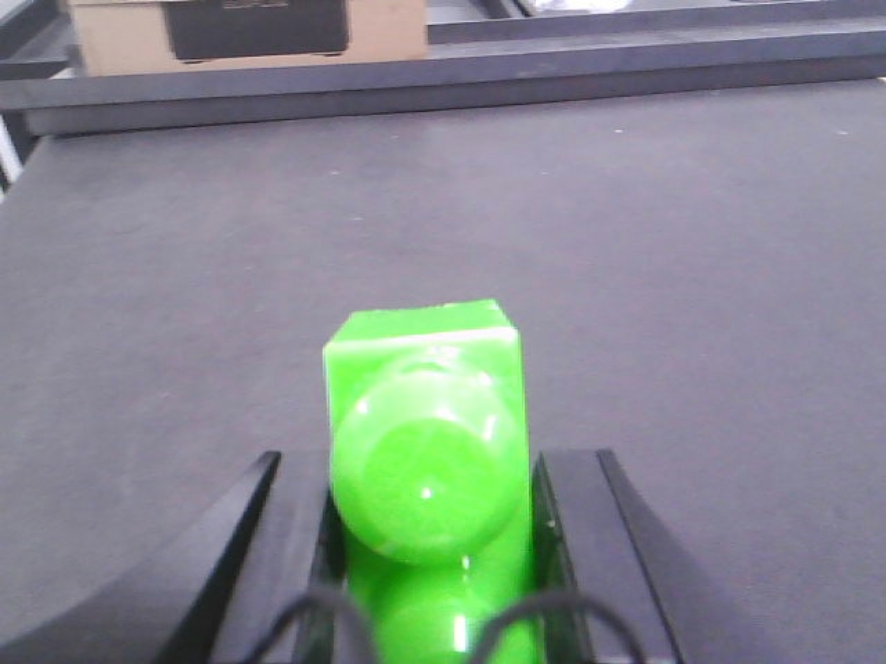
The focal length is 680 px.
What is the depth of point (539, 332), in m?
0.638
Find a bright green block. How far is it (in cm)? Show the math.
Location: (429, 466)
Edge pixels: (333, 492), (528, 476)
Apparent span = √((528 - 333)² + (492 - 476)²) = 196 px
Real span ≈ 2.9 cm
Depth = focal length × real span / apparent span = 680 × 2.9 / 196 = 10.1 cm
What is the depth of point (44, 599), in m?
0.436
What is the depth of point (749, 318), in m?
0.649
